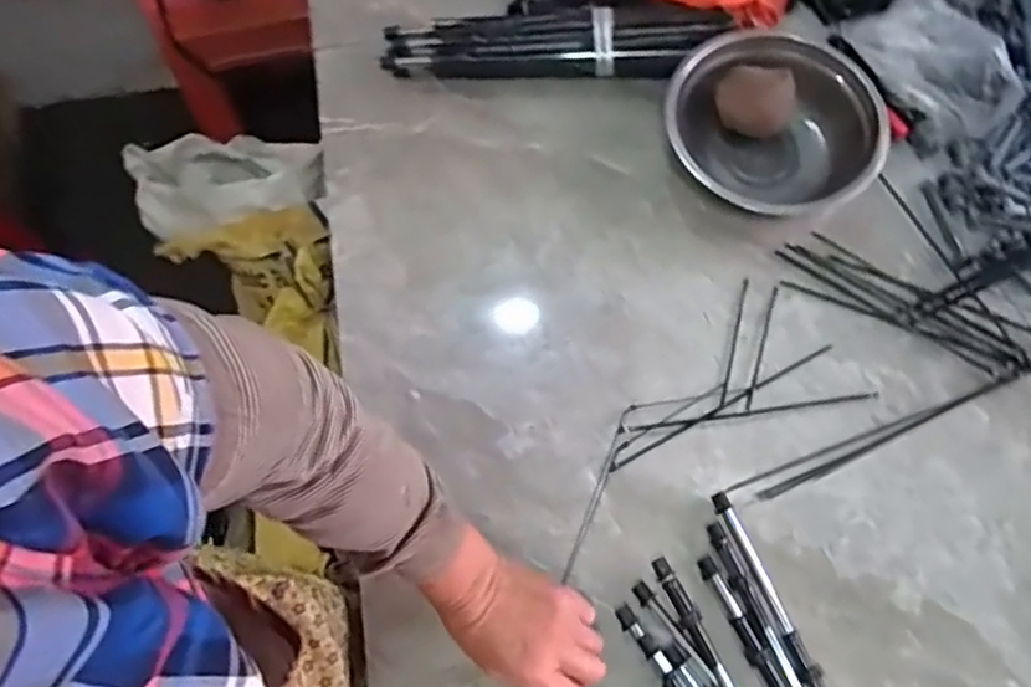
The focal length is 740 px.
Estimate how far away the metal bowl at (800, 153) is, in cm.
72.5
